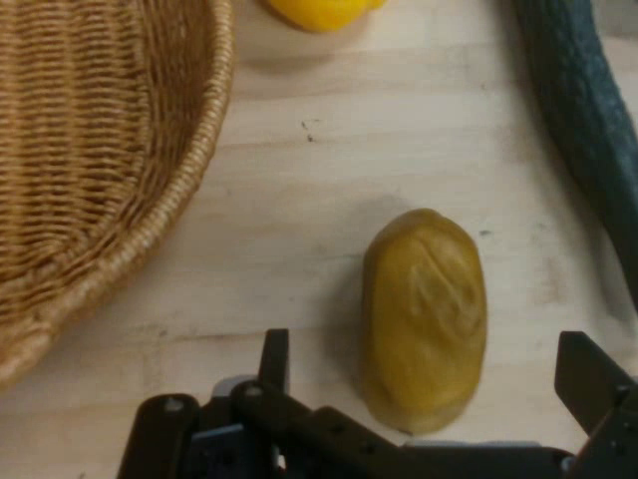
Prompt: will need to grip the potato at [424, 284], how wide is it
No need to be exact. Reply in plain English.
Response: Approximately 5 centimeters.

Prompt: what length is the potato at [424, 284]
No need to be exact. Reply in plain English.
Response: About 9 centimeters, I think.

Prompt: Report the depth value at the potato at [424, 284]. No need to be exact. Reply in plain English.
Response: The depth is 23 centimeters.

